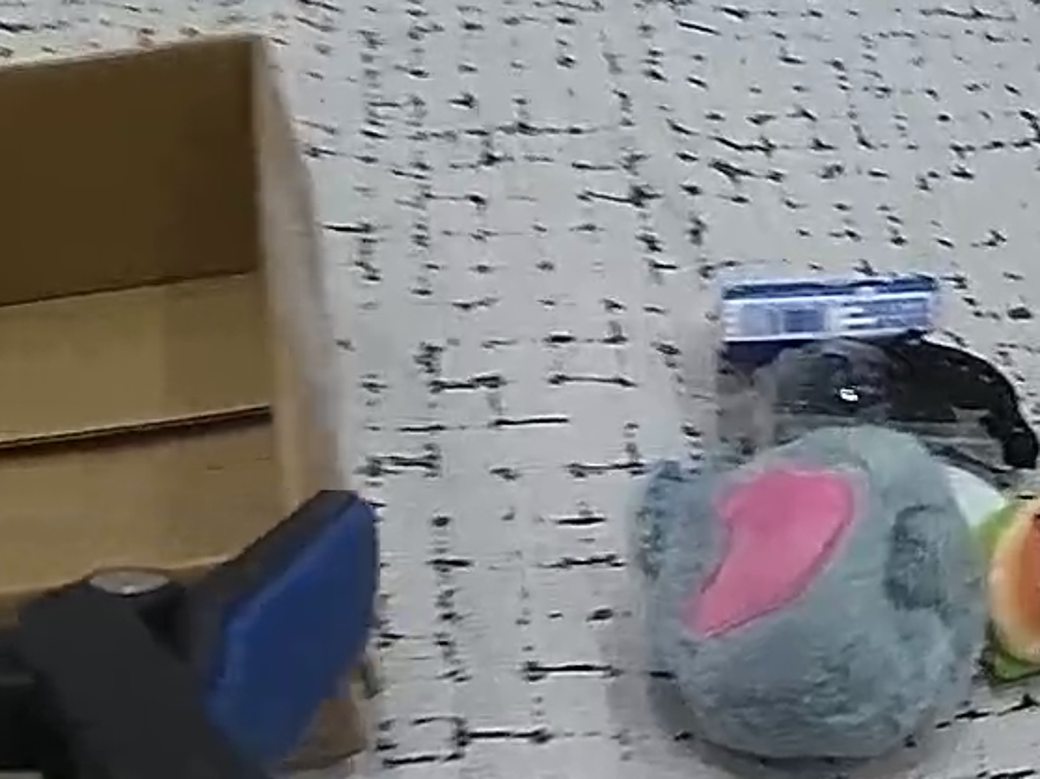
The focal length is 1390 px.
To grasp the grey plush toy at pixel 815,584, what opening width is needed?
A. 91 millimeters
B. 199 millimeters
A

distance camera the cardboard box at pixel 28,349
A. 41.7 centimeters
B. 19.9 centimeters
A

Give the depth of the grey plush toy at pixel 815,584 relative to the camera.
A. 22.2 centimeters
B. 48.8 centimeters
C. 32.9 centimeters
C

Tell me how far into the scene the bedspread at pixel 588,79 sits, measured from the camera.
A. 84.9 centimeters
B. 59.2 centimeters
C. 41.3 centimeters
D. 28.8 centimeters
B

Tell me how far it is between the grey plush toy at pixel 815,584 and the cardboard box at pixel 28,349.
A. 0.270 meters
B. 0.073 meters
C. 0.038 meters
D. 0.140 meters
A

